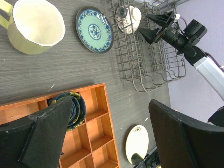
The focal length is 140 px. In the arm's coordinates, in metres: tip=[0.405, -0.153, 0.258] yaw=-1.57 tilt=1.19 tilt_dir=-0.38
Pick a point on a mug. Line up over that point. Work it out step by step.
Mug: pixel (35, 26)
Where the gripper would land: (47, 102)
Offset right in the picture ≈ -0.038 m
Offset up in the picture ≈ 0.159 m
Picture right, in the arm's axes = (cos(yaw), sin(yaw)) = (cos(-1.57), sin(-1.57)) = (0.001, -1.000)
Picture up, in the arm's axes = (-sin(yaw), cos(yaw)) = (1.000, 0.001)
Move = offset right × picture right + offset up × picture up = -0.038 × (0.001, -1.000) + 0.159 × (1.000, 0.001) = (0.159, 0.038) m
Goal = tip + move = (0.405, -0.153) + (0.159, 0.038) = (0.564, -0.115) m
Length of the move = √(0.159² + 0.038²) = 0.163 m
Already lined up (within 0.02 m)? 0.163 ≥ 0.02, so no
